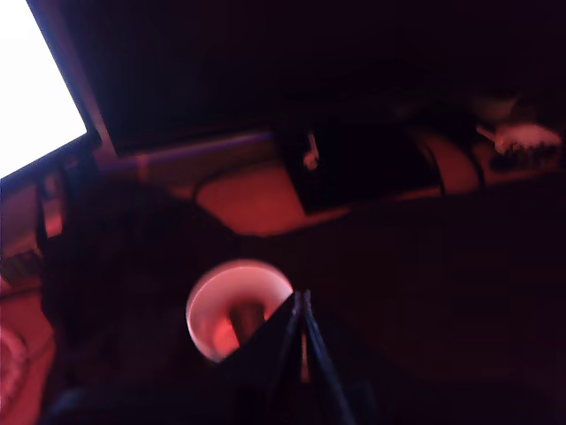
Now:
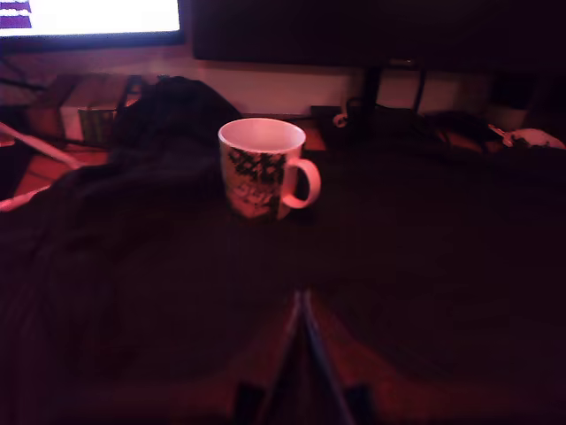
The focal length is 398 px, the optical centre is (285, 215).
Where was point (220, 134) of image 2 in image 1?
[193, 334]
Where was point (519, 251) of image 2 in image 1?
[544, 372]
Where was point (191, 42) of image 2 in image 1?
[109, 140]
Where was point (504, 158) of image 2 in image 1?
[508, 210]
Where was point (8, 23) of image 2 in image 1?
out of view
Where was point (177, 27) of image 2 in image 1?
[85, 132]
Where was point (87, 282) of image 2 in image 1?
out of view
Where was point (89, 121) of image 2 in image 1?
[10, 268]
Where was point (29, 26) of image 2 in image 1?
out of view
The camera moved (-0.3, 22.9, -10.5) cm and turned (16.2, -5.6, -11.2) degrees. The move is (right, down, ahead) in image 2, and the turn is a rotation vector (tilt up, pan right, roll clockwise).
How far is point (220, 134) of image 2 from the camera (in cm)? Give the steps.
Same point in image 1: (193, 334)
Lens distortion: small
Corrected for the turn = (193, 334) rotated by (-16.2, 5.6, 11.2) degrees = (189, 447)
Parallax in y = 447 − 134 = 313 px
Pixels from centre = 447 − 215 = 232 px
Depth = (focal length × move down − pixels from centre × move ahead) ÷ parallax = (398 × 22.9 − 232 × (-10.5)) ÷ 313 = (9114.2 − (-2436)) ÷ 313 = 11550.2 ÷ 313 = 36.9 cm
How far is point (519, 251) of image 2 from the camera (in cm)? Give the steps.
Same point in image 1: (544, 372)
Lens distortion: small
Corrected for the turn = (544, 372) rotated by (-16.2, 5.6, 11.2) degrees = (607, 615)
Parallax in y = 615 − 251 = 364 px
Pixels from centre = 615 − 215 = 400 px
Depth = (focal length × move down − pixels from centre × move ahead) ÷ parallax = (398 × 22.9 − 400 × (-10.5)) ÷ 364 = (9114.2 − (-4200)) ÷ 364 = 13314.2 ÷ 364 = 36.6 cm
